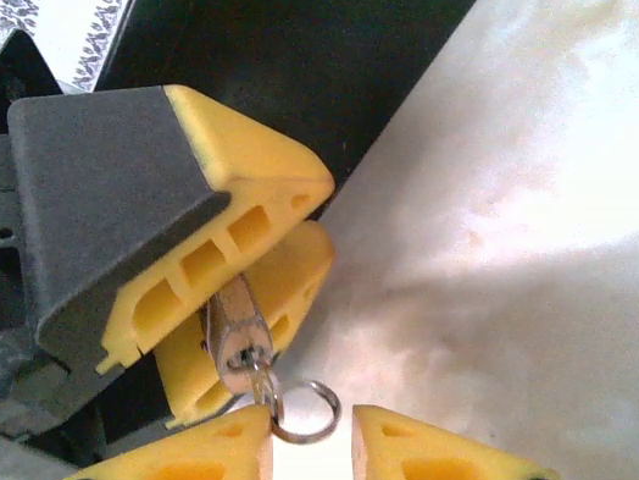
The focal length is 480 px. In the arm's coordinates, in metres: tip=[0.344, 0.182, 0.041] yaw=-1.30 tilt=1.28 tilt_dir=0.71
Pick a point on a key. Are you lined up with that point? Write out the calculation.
Key: pixel (246, 363)
Spot straight below the gripper: (430, 448)
Gap right in the image ≈ -0.013 m
Gap up in the image ≈ 0.015 m
Image right, in the arm's axes = (cos(yaw), sin(yaw)) = (cos(-1.30), sin(-1.30)) = (0.267, -0.964)
Image up, in the arm's axes = (-sin(yaw), cos(yaw)) = (0.964, 0.267)
Move = gap right × image right + gap up × image up = -0.013 × (0.267, -0.964) + 0.015 × (0.964, 0.267) = (0.011, 0.017) m
Target = tip + move = (0.344, 0.182) + (0.011, 0.017) = (0.355, 0.199) m
Length of the move = √(0.011² + 0.017²) = 0.02025 m
Lined up (within 0.02 m)? 0.02025 ≥ 0.02, so no
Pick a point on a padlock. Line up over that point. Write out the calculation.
Padlock: pixel (227, 310)
Spot straight below the gripper: (430, 448)
Gap right in the image ≈ -0.003 m
Gap up in the image ≈ 0.022 m
Image right, in the arm's axes = (cos(yaw), sin(yaw)) = (cos(-1.30), sin(-1.30)) = (0.267, -0.964)
Image up, in the arm's axes = (-sin(yaw), cos(yaw)) = (0.964, 0.267)
Move = gap right × image right + gap up × image up = -0.003 × (0.267, -0.964) + 0.022 × (0.964, 0.267) = (0.020, 0.009) m
Target = tip + move = (0.344, 0.182) + (0.020, 0.009) = (0.364, 0.191) m
Length of the move = √(0.020² + 0.009²) = 0.022 m
Lined up before the move (within 0.02 m)? 0.022 ≥ 0.02, so no
